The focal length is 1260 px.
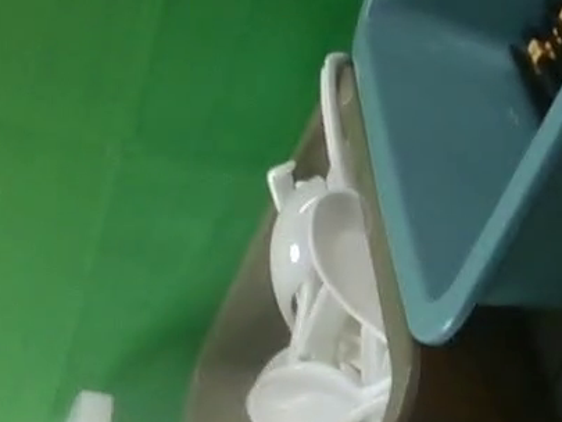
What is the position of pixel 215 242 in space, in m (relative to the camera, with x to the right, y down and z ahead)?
(-0.036, 0.018, 0.729)

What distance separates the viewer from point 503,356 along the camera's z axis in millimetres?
475

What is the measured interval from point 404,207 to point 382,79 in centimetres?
11.8

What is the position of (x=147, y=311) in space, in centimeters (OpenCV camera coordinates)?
(-7.5, 5.8, 74.8)

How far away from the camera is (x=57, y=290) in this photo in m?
0.738

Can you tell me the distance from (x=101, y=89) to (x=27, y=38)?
0.139 feet

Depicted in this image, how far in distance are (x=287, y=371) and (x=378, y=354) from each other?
0.087 m

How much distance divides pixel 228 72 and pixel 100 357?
0.191 meters

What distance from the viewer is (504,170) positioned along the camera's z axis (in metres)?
0.511

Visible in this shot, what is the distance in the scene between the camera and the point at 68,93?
685 mm

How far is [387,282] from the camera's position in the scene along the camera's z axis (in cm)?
45.7

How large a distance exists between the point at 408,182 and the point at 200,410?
0.270 m

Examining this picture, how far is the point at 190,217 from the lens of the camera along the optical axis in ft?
2.365

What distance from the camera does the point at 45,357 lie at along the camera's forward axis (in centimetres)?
75.8

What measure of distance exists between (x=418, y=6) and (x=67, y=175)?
0.210 meters

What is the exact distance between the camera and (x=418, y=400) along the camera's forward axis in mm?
418

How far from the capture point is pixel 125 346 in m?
0.758

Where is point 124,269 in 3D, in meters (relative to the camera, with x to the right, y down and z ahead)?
(-0.086, 0.034, 0.735)
